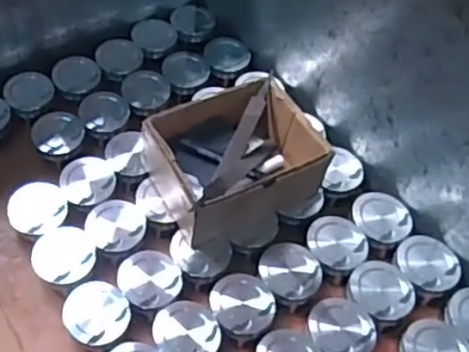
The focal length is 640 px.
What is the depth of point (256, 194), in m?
0.789
